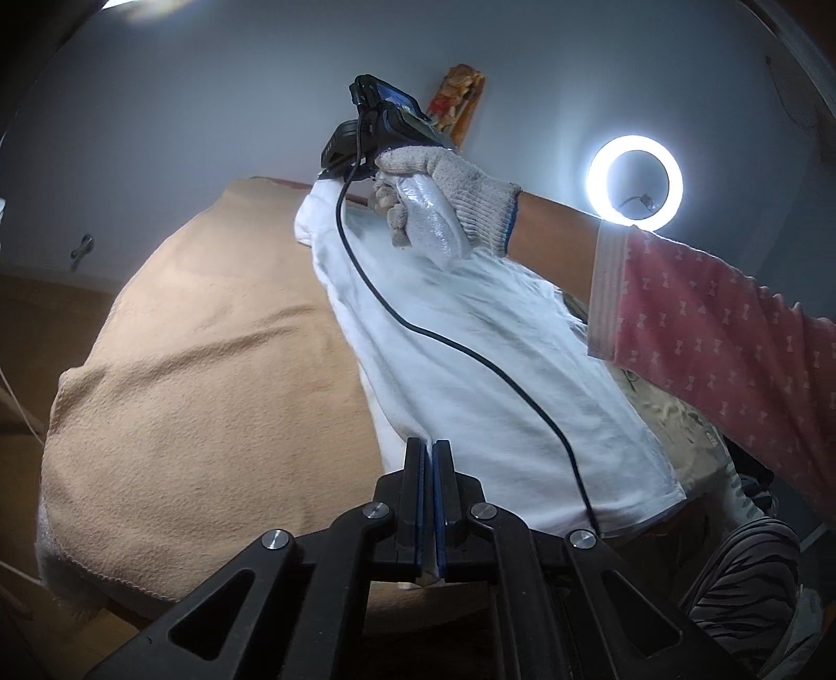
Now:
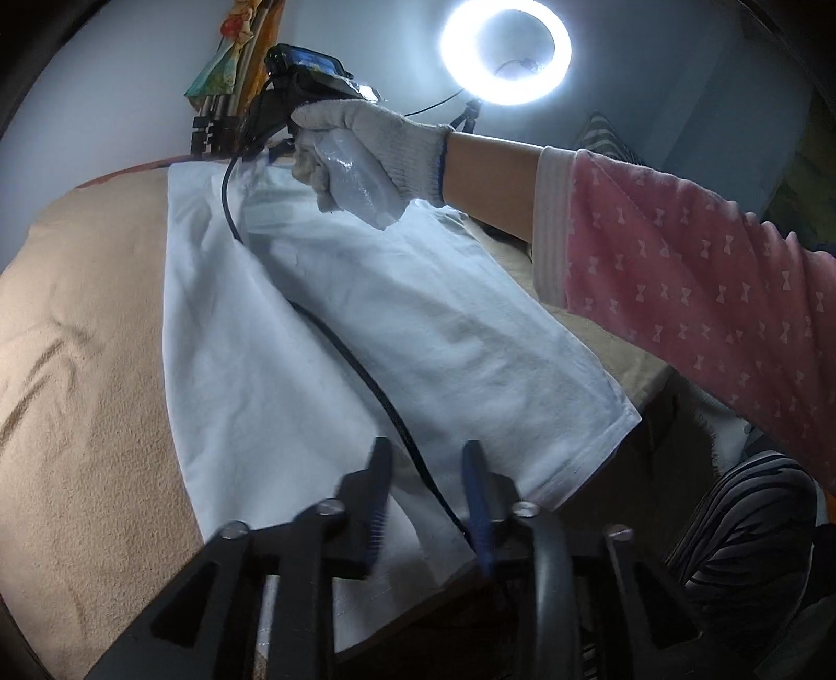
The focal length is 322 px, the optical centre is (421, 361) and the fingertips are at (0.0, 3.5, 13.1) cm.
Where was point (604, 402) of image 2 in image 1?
[663, 477]
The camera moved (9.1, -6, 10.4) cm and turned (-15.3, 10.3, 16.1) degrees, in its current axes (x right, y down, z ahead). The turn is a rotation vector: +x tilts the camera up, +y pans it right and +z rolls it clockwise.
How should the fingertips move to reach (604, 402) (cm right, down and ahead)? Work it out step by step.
Same point in image 1: (663, 477)
Lens distortion: too large to triangulate
Depth ≈ 24.3 cm
Right of the camera ≈ 15.8 cm
Down from the camera ≈ 3.5 cm
Offset = (right, down, depth) - fingertips = (15.8, 3.5, 24.3) - (0.0, 3.5, 13.1) = (15.8, 0.0, 11.2) cm
Between the fingers? no
